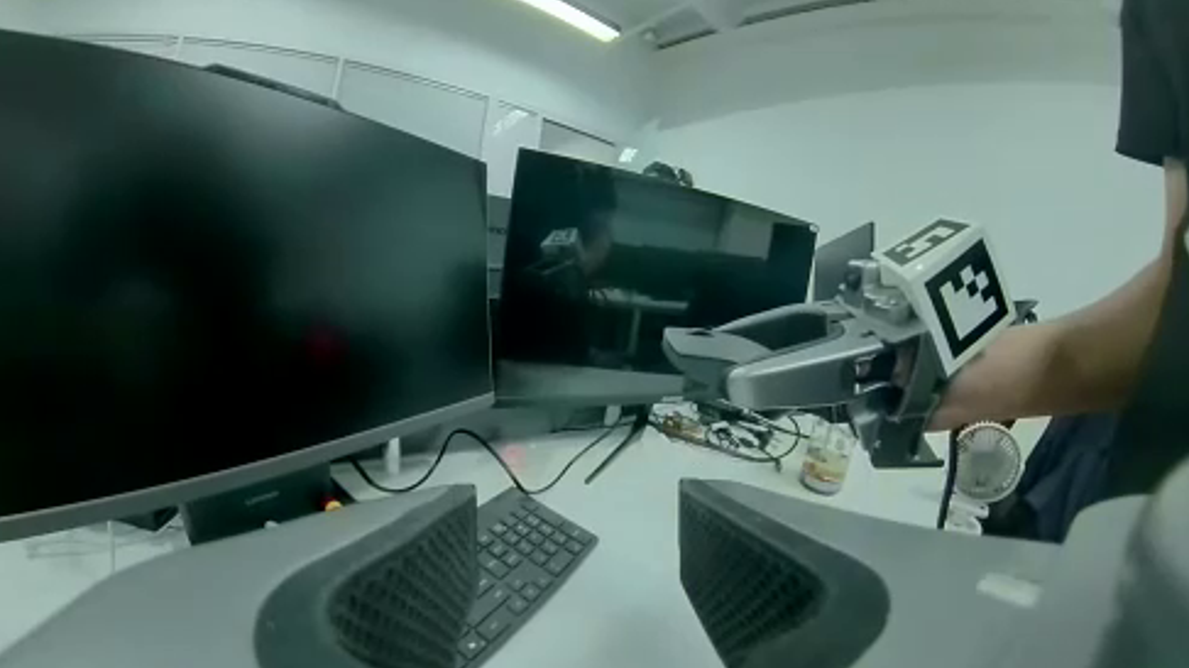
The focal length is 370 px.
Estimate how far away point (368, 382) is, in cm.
31.9
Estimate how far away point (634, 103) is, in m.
3.723
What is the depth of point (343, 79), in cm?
215.8
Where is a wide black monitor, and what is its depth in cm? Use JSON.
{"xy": [615, 255], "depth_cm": 54.0}
